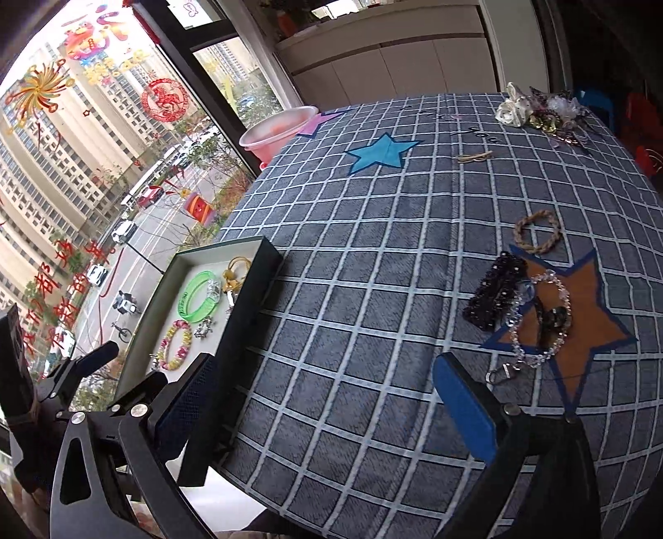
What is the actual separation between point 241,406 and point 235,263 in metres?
0.191

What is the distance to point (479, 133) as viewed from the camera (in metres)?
0.291

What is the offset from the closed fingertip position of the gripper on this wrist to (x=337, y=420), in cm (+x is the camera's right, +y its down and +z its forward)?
(0.8, 6.7, 4.5)

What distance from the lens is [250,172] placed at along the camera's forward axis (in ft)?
4.176

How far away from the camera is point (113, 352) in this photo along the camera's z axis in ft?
0.589

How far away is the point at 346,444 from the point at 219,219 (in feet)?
3.877

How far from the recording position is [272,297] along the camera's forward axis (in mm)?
275

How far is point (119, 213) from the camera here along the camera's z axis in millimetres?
697

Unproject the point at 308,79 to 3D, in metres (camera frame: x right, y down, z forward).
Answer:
(-0.093, -1.160, 1.111)

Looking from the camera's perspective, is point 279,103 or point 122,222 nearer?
point 122,222

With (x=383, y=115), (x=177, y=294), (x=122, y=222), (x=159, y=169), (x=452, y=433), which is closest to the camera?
(x=452, y=433)

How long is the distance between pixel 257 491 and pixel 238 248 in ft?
0.918

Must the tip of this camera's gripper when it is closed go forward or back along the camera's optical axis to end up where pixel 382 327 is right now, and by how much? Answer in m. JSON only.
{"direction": "forward", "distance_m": 0.074}

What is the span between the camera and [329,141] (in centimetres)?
45.1

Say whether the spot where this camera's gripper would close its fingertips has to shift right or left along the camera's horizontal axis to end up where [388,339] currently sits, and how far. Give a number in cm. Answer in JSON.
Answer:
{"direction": "right", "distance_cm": 4.9}

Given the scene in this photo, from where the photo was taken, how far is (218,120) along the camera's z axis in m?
1.003

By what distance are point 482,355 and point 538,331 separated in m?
0.051

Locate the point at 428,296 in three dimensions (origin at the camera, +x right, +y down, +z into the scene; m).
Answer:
(0.086, 0.011, 0.199)

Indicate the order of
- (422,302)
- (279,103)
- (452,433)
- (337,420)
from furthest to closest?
(279,103)
(422,302)
(337,420)
(452,433)

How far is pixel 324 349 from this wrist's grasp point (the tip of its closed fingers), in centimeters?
8.7

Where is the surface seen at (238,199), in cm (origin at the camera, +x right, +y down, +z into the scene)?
(-44.9, -43.4, 122.0)

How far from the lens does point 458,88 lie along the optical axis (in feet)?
2.924

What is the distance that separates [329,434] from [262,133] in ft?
4.374

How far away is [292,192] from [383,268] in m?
0.221

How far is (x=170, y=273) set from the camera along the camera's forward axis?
1.197ft

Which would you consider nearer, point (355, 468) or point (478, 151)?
point (355, 468)

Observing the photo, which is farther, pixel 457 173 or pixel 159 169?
pixel 159 169
